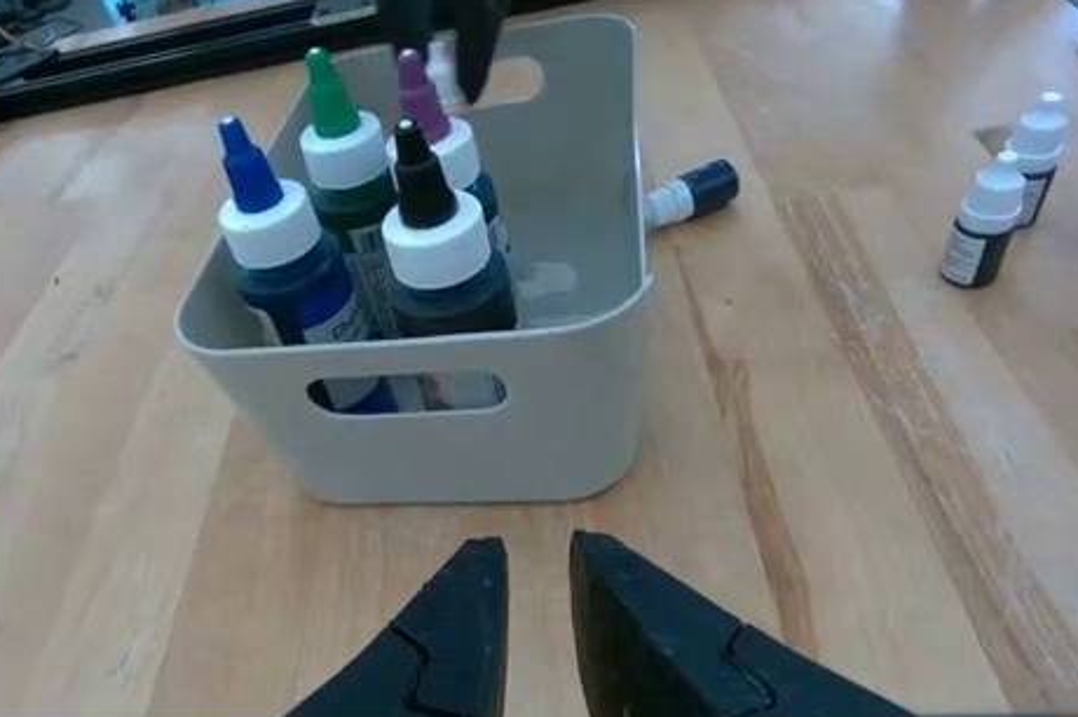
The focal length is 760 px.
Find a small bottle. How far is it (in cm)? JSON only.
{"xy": [994, 200], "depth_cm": 25.4}
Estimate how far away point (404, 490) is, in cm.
25.1
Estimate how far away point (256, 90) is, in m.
0.542
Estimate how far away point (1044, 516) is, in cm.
21.4
